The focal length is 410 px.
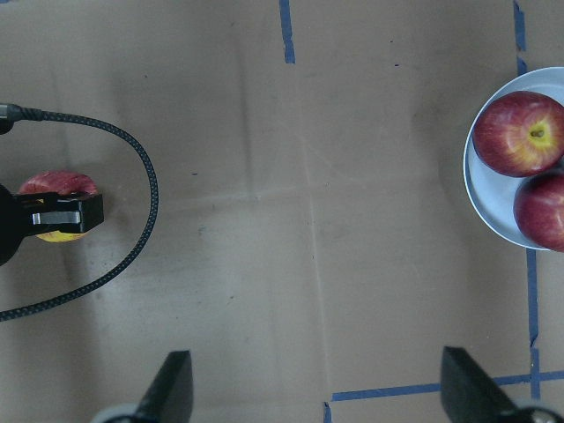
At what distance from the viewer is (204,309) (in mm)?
451

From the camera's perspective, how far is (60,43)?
1.386ft

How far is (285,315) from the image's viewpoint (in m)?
0.45

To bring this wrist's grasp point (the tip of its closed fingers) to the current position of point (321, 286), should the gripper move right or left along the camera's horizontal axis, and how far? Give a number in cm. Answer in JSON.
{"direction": "right", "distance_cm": 2.6}

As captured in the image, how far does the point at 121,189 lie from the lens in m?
0.44

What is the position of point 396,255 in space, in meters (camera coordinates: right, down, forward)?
(0.117, 0.050, 0.440)

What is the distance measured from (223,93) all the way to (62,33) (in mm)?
179

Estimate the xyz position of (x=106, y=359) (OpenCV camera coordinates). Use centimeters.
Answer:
(-20.5, 17.1, 46.0)

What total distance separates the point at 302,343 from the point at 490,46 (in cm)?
37.0

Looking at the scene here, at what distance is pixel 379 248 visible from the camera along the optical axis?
1.442ft

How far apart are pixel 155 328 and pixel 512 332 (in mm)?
395

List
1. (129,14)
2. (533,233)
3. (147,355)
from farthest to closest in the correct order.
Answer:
(147,355) → (129,14) → (533,233)

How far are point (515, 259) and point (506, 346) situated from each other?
0.324 feet

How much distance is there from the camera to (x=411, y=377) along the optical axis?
0.46m

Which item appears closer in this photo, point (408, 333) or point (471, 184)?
point (471, 184)

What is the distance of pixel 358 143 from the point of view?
1.403ft

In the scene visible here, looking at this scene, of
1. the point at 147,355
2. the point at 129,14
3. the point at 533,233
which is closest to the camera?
the point at 533,233

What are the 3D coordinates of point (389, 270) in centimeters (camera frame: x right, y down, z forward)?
(11.0, 6.8, 44.2)

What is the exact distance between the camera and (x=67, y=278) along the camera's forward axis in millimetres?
450

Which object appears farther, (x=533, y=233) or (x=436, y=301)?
(x=436, y=301)

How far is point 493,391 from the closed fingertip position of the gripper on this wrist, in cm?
6.6

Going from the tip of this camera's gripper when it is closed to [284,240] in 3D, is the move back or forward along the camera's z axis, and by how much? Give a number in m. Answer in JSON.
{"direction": "forward", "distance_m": 0.281}

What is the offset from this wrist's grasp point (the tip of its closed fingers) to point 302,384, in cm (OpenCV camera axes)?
(0.6, 13.8, 29.9)

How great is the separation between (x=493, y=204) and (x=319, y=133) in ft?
0.64

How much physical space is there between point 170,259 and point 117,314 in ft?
0.29

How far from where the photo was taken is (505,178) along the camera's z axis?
0.42m

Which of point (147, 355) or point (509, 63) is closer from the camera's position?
point (509, 63)
